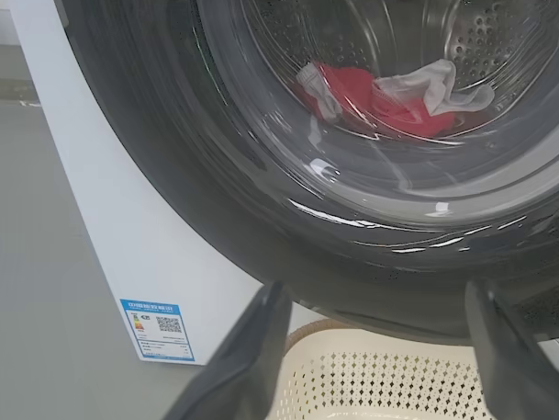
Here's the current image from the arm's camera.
### Range to the spot at x=47, y=270? Reply in plain English.
Maybe 72.8 cm.

### How far does the camera sit from the spot at x=113, y=223? Reply in plain English.
About 46.7 cm.

### Looking at this photo, is the spot at x=176, y=328 farther from the camera than the spot at x=76, y=278?
no

### How far away does the spot at x=131, y=320 sit from the point where this was shot? Reply in plain English.
53.9 cm or so.

### what depth is the spot at x=5, y=236 at
Reply in plain English.
I'd say 78.6 cm.

### Looking at this photo, what's the depth of the spot at x=239, y=288? Reply in plain English.
Its depth is about 48.1 cm.

### How far apart are the spot at x=176, y=328 and the spot at x=5, y=236 in real space, point to point? Reply in plain English.
40.5 cm

### What is the direct line distance between the spot at x=76, y=278 and the spot at x=113, y=223? Reply in plain English.
I'd say 29.6 cm.

